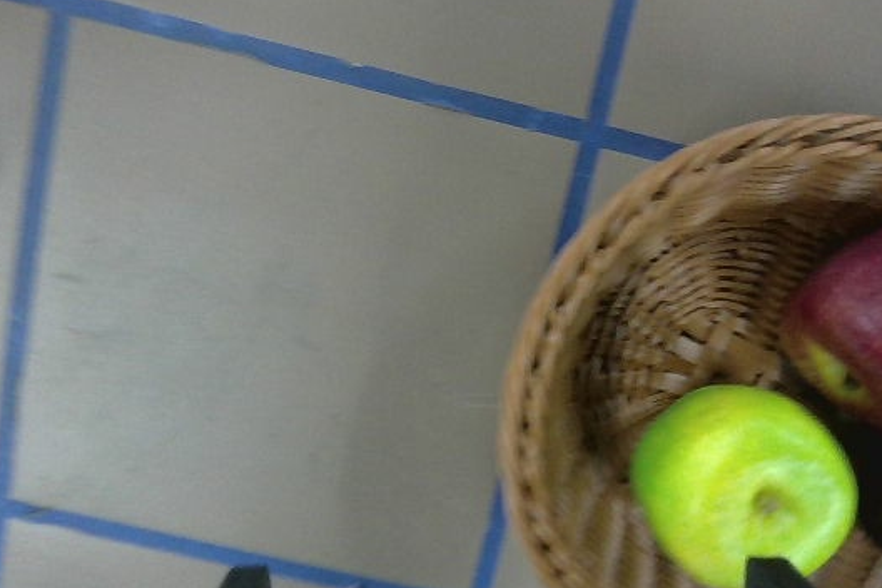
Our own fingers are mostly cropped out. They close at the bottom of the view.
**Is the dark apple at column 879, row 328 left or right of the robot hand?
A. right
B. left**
A

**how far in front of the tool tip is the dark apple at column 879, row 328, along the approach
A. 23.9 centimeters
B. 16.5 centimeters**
B

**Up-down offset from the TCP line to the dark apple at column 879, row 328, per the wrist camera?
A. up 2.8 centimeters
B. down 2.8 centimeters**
A

